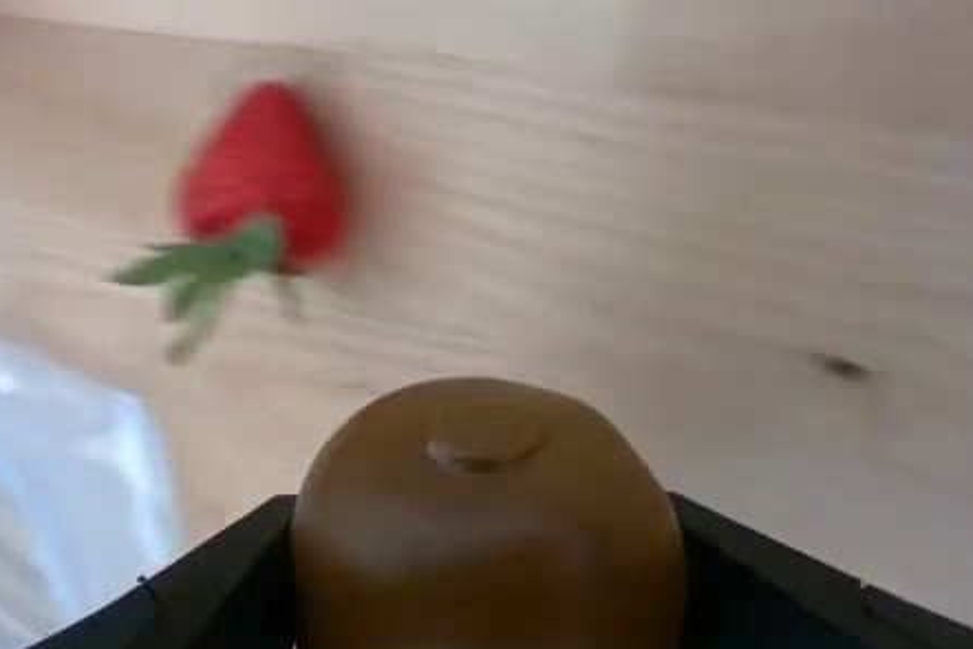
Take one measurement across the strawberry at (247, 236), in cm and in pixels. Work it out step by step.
Real span: about 2.8 cm
Edges: (179, 184), (297, 275)
Apparent span = sqrt((297 - 179)^2 + (275 - 184)^2) = 149 px
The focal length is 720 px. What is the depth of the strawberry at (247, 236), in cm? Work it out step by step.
Distance from the camera = focal length * real span / apparent span = 720 * 2.8 / 149 = 13.5 cm
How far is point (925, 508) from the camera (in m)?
0.111
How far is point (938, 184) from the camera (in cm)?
9.3
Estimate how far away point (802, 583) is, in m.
0.073
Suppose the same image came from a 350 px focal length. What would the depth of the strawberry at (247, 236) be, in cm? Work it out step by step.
Distance from the camera = focal length * real span / apparent span = 350 * 2.8 / 149 = 6.6 cm
